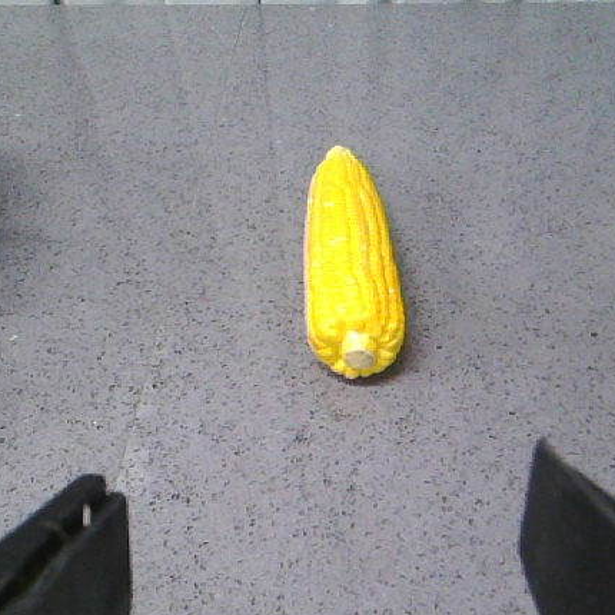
Prompt: Let's figure out how wide the yellow corn cob is. Roughly is fine.
Response: 2in

Prompt: Tell me how far into the scene the yellow corn cob sits, measured from the camera. Roughly is fine.
Response: 13in

